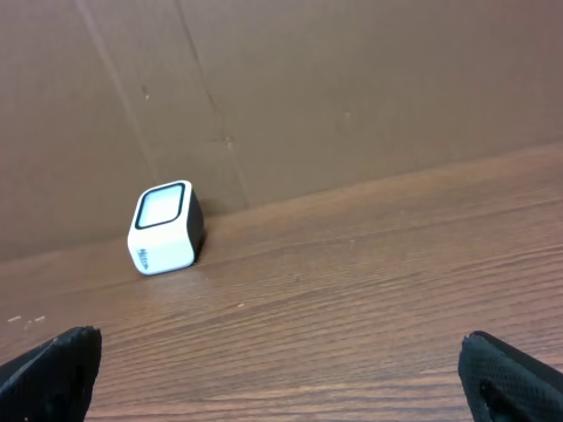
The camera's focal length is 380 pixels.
The spot at 204,40 — depth?
(a) 0.200 m
(b) 0.334 m
(c) 0.557 m
c

Identify whichever of the white scanner at 164,229 and the spot at 108,235 lies farther from the camera.
(a) the spot at 108,235
(b) the white scanner at 164,229
a

I'd like to know how much farther the brown cardboard wall at 354,107 is than the spot at 151,389 from where the camera is.
(a) 0.149 m
(b) 0.225 m
(c) 0.340 m
b

